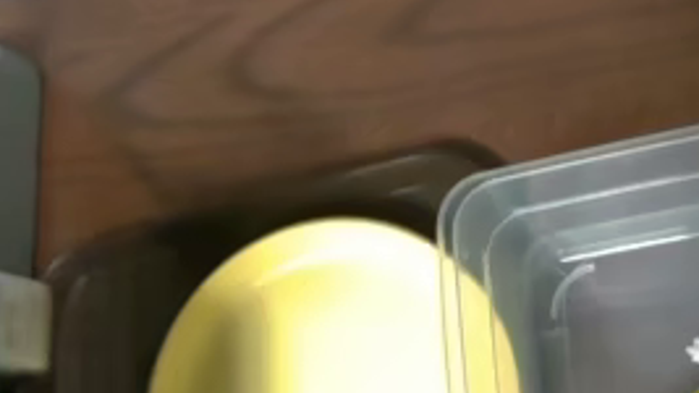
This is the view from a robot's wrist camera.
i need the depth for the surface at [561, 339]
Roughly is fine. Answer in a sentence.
The depth of the surface at [561, 339] is 38 centimetres.
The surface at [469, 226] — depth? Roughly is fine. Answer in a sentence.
The camera depth at the surface at [469, 226] is 32 centimetres.
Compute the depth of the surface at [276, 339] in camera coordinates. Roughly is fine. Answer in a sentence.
Measured from the camera, the surface at [276, 339] is 45 centimetres away.
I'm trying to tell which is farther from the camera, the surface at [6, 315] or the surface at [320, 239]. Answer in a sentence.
Checking the surface at [6, 315] against the surface at [320, 239], the farther from the camera turns out to be the surface at [320, 239].
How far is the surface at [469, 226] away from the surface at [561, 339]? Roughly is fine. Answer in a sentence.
The straight-line distance between the surface at [469, 226] and the surface at [561, 339] is 9 centimetres.
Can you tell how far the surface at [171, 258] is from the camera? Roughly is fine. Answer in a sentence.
From where the picture was taken, the surface at [171, 258] is about 51 centimetres away.
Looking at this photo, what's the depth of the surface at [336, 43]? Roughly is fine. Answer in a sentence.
The estimated depth of the surface at [336, 43] from the camera is 50 centimetres.
